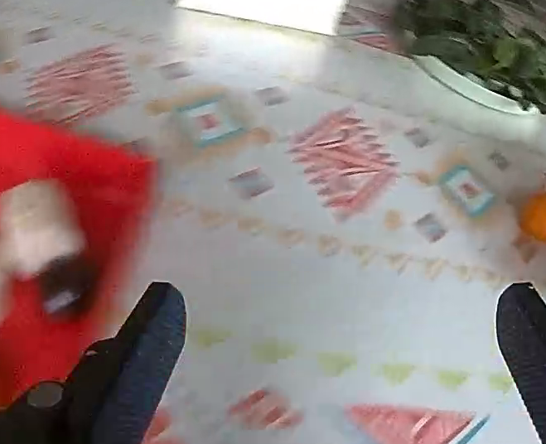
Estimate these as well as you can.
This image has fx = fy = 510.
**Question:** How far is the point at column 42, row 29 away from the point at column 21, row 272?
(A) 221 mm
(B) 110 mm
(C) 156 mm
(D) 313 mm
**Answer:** (A)

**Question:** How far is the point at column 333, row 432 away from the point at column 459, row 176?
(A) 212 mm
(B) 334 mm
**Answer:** (A)

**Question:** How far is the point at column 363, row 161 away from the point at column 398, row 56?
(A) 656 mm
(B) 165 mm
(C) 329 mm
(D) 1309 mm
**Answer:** (B)

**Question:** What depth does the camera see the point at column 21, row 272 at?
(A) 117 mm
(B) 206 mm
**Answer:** (B)

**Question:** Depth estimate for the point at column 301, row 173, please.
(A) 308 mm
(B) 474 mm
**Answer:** (A)

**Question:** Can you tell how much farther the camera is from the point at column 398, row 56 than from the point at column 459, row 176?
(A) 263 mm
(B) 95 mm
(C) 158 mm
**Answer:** (B)

